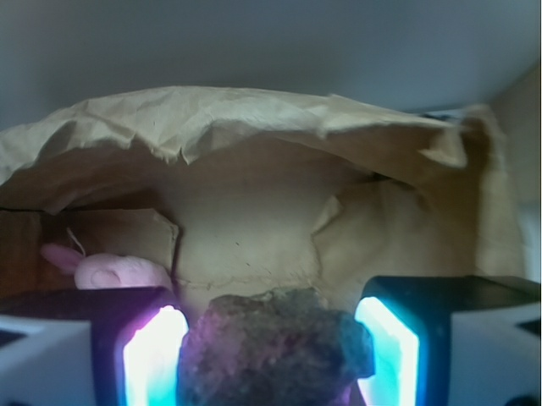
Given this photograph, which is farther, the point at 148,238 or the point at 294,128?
the point at 148,238

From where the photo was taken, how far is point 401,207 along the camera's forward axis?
19.1cm

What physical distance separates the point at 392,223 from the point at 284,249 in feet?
0.253

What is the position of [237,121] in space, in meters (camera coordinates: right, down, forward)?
(-0.007, -0.029, 0.095)

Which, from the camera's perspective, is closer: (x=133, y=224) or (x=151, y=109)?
(x=151, y=109)

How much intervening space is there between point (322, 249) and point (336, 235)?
1.4cm

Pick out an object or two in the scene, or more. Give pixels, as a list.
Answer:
- rock [275, 351]

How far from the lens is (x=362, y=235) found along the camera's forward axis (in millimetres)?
195

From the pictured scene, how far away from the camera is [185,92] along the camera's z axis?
0.338 feet

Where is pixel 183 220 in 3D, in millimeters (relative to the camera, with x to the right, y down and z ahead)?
(-56, 10, 210)

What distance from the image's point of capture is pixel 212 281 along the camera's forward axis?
0.659 ft

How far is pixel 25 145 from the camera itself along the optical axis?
9.4 centimetres

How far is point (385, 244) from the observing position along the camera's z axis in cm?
19.1

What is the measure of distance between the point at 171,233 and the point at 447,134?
0.176 m

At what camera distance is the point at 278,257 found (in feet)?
0.657

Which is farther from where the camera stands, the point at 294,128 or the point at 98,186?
the point at 98,186

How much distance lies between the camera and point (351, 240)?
19.5 centimetres

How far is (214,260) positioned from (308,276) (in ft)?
0.224
